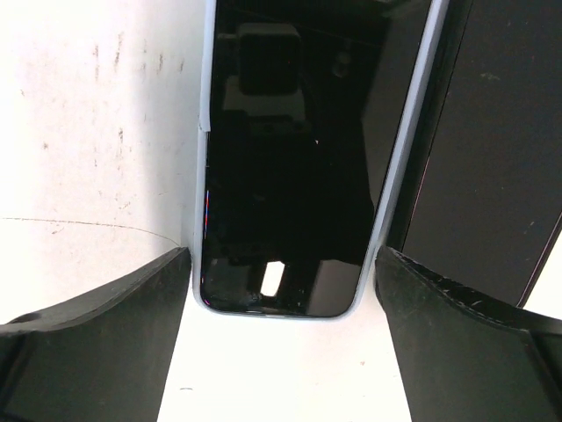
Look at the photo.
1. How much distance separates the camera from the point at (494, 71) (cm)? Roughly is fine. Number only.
13
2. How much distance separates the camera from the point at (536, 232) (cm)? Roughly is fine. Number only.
16
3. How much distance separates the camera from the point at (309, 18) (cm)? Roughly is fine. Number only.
12
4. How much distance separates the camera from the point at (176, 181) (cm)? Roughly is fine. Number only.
14
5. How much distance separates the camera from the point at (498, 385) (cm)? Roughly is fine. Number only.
6
